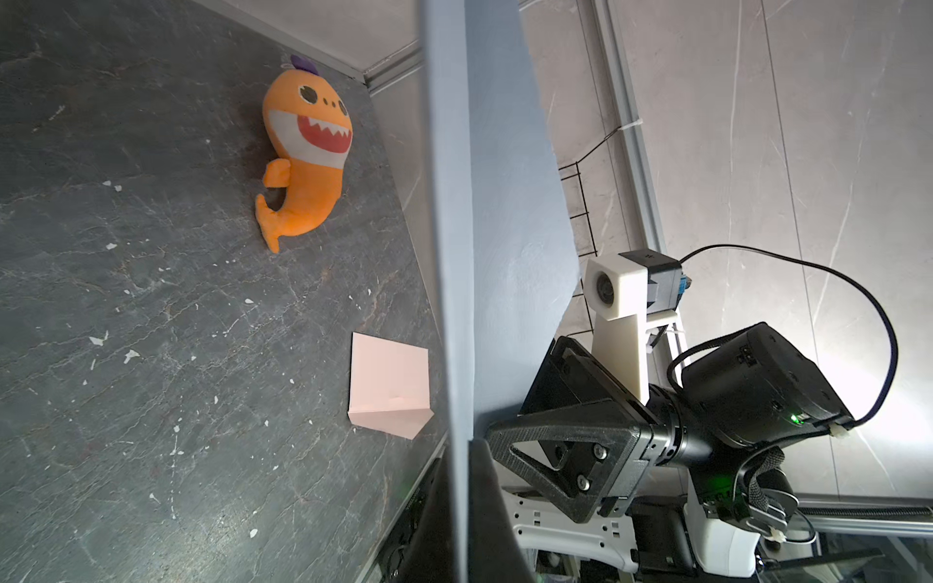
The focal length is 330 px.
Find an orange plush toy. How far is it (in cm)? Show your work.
Pixel: (306, 116)
Endpoints: (299, 234), (312, 63)
Apparent span = √((312 - 299)² + (234 - 63)²) = 171 px
True span ≈ 21.7 cm
Distance = focal length · true span / apparent span = 330 · 21.7 / 171 = 41.9 cm
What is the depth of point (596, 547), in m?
0.415
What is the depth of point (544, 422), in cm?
17.6
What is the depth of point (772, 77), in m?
0.525
